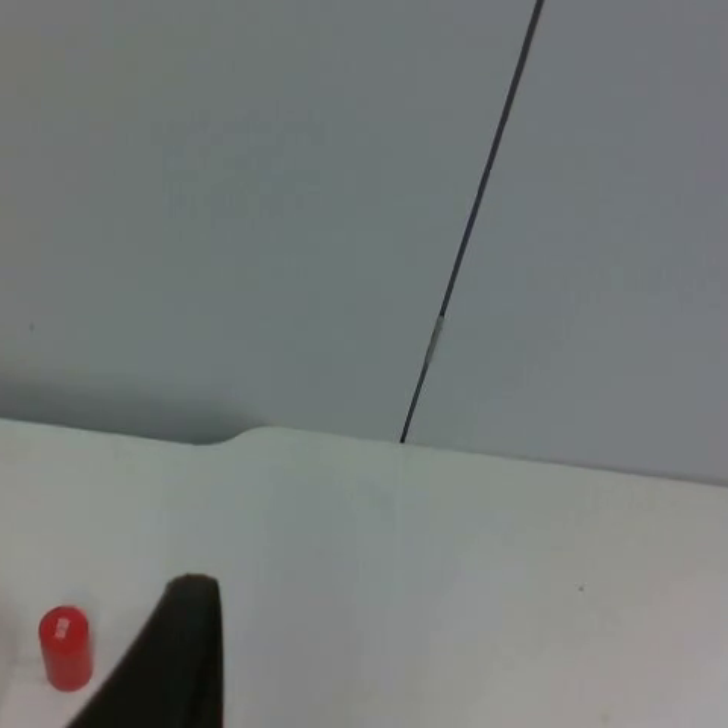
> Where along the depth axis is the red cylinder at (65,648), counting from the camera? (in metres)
0.546 m.
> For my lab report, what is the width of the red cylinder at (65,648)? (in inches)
1.1 in.
